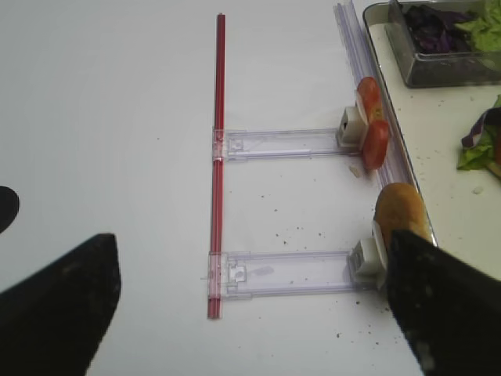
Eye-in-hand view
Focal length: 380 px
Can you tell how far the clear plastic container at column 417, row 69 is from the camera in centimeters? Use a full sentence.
The camera is separated from the clear plastic container at column 417, row 69 by 42.2 cm.
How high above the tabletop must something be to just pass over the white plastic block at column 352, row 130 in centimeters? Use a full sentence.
The top of the white plastic block at column 352, row 130 is 4.6 cm above the tabletop.
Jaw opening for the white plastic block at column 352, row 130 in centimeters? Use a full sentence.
The white plastic block at column 352, row 130 is roughly 3.0 cm across.
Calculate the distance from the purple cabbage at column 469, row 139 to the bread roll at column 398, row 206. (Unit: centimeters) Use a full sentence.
A straight line from the purple cabbage at column 469, row 139 to the bread roll at column 398, row 206 would be 16.9 cm long.
